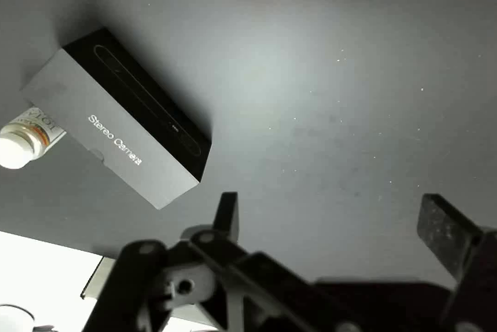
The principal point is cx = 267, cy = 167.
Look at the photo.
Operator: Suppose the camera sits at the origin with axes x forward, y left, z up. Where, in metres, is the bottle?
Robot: (0.403, 0.281, 0.046)
